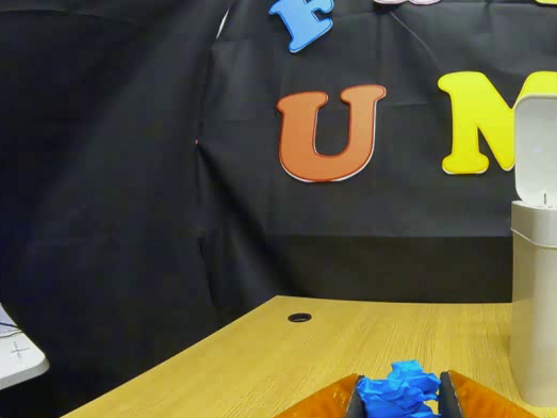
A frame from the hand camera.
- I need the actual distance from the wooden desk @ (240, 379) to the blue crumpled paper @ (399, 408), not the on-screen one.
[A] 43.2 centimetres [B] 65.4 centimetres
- [A] 43.2 centimetres
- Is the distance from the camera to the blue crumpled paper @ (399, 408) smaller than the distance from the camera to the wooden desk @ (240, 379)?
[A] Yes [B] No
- [A] Yes
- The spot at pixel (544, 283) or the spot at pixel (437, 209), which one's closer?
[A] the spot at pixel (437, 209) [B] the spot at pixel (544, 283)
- [B] the spot at pixel (544, 283)
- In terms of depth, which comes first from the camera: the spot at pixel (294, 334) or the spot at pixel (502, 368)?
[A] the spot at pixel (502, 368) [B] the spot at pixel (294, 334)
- [A] the spot at pixel (502, 368)
